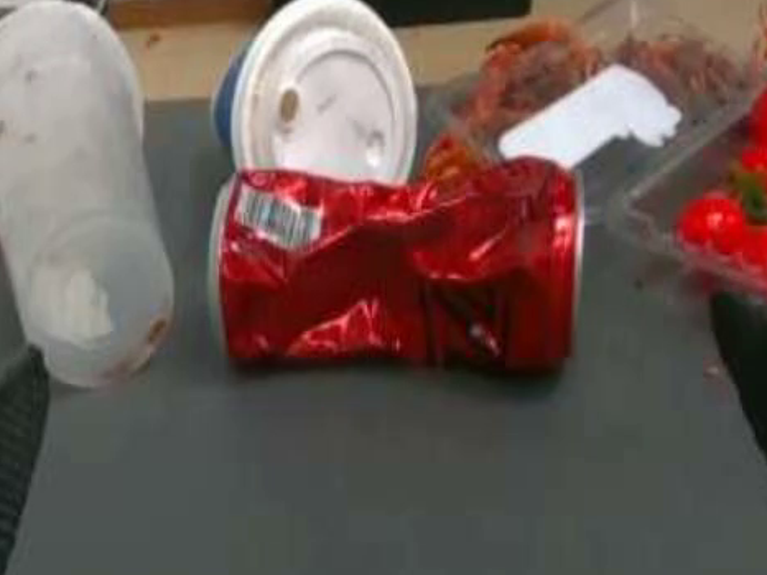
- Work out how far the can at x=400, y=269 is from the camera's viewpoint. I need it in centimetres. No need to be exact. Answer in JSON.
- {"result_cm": 30}
